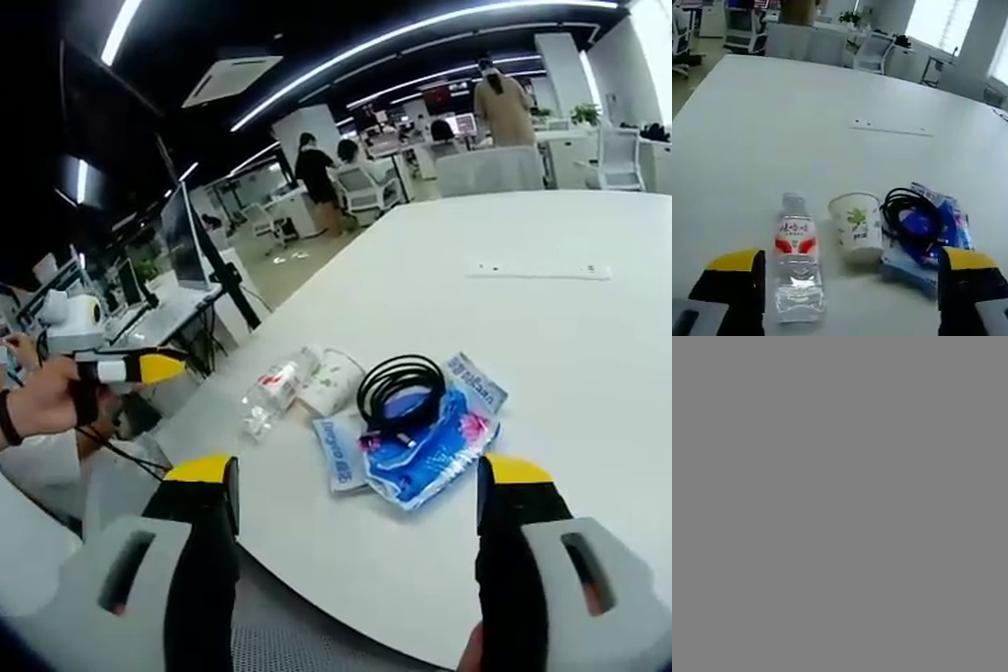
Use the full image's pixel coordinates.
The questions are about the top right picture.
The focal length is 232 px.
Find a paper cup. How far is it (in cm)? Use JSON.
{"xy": [858, 221], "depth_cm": 27.8}
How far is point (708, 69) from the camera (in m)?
2.673
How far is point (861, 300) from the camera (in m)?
0.240
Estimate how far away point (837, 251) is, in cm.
29.3
